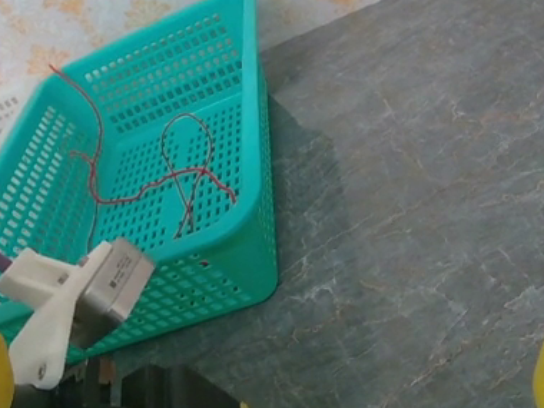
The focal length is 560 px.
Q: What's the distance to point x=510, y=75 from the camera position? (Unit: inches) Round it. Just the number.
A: 17
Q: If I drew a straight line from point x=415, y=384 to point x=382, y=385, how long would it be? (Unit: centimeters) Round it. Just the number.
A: 2
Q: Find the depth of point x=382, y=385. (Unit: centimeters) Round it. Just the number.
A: 32
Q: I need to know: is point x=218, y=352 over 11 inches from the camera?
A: Yes
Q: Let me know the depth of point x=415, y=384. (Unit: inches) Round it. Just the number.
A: 12
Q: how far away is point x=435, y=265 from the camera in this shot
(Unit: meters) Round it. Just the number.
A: 0.35
